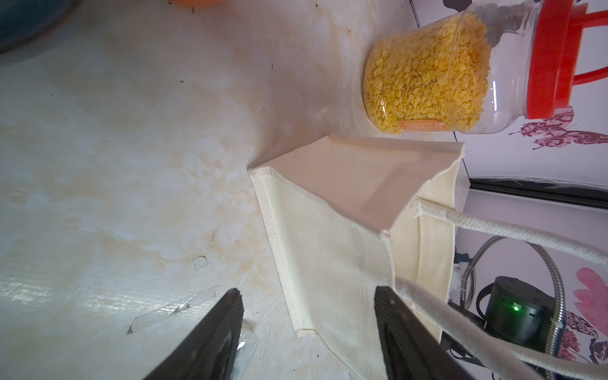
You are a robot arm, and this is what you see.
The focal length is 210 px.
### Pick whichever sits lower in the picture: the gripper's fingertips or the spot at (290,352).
The spot at (290,352).

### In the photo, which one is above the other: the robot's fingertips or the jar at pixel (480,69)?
The jar at pixel (480,69).

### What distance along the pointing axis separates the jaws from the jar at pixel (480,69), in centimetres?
18.7 cm.

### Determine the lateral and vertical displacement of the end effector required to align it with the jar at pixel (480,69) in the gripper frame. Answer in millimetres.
Right: 184 mm / up: 87 mm.

